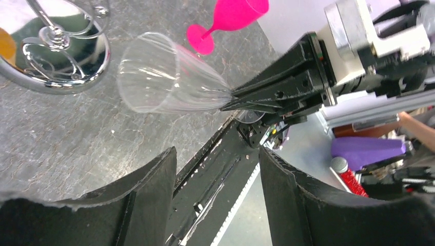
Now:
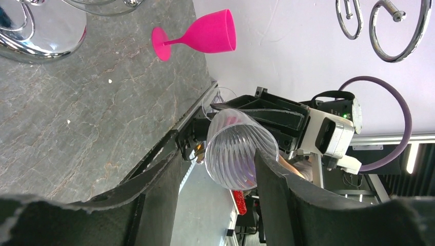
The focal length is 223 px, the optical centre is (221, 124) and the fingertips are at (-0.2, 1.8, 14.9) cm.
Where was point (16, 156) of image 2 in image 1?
[74, 164]
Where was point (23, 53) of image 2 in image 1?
[66, 87]
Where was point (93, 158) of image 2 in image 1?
[141, 158]
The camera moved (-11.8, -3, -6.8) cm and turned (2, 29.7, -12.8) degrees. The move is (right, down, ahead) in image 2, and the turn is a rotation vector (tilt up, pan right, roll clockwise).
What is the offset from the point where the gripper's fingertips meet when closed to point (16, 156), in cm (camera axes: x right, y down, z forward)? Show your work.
Same point in image 1: (74, 164)
Lens distortion: small
With the camera's turn undone = (74, 164) rotated by (-2, -29.7, 12.8) degrees = (-236, 127)
Disparity in x = -236 - 16 = -252 px
Pixels from centre = -236 - 221 = -457 px
Depth = (focal length * move right - pixels from centre * move ahead) / disparity = (223 * (-11.8) - (-457) * (-6.8)) / (-252) = (-2631.4 - 3107.6) / (-252) = -5739 / (-252) = 22.8 cm
Right of the camera ~ -21.2 cm
Down from the camera ~ 3.3 cm
From the fingertips = (right, down, depth) - fingertips = (-21.2, 3.3, 22.8) - (-0.2, 1.8, 14.9) = (-21.0, 1.5, 7.9) cm
If I closed now, would that point be between the fingertips? no
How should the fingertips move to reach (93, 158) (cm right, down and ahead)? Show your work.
Same point in image 1: (141, 158)
Lens distortion: small
With the camera's turn undone = (141, 158) rotated by (-2, -29.7, 12.8) degrees = (-51, 139)
Disparity in x = -51 - 93 = -144 px
Pixels from centre = -51 - 221 = -272 px
Depth = (focal length * move right - pixels from centre * move ahead) / disparity = (223 * (-11.8) - (-272) * (-6.8)) / (-144) = (-2631.4 - 1849.6) / (-144) = -4481 / (-144) = 31.1 cm
Right of the camera ~ -18.0 cm
Down from the camera ~ 4.8 cm
From the fingertips = (right, down, depth) - fingertips = (-18.0, 4.8, 31.1) - (-0.2, 1.8, 14.9) = (-17.8, 3.0, 16.2) cm
If I closed now, would that point be between the fingertips? no
